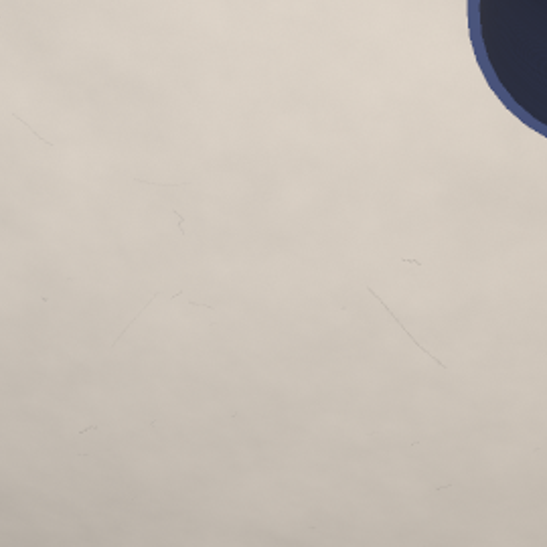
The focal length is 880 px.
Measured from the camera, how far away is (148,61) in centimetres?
34.9

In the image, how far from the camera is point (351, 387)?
0.457 metres

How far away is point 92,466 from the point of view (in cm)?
55.7

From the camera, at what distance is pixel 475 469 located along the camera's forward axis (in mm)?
482

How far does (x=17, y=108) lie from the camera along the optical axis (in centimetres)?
37.9
